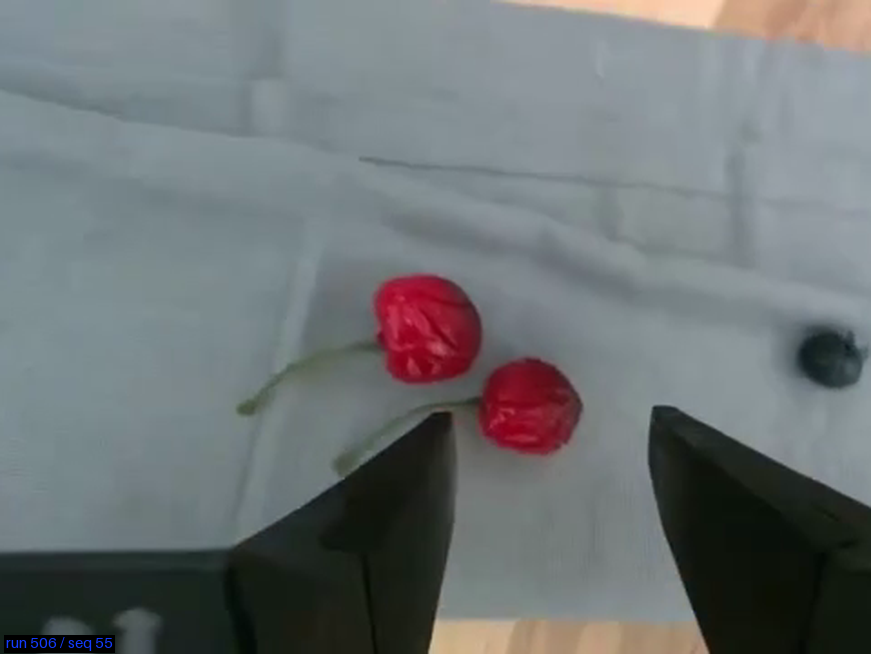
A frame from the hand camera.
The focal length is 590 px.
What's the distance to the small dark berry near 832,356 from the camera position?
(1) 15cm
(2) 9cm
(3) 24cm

(1)

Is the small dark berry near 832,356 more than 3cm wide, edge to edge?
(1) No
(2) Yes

(1)

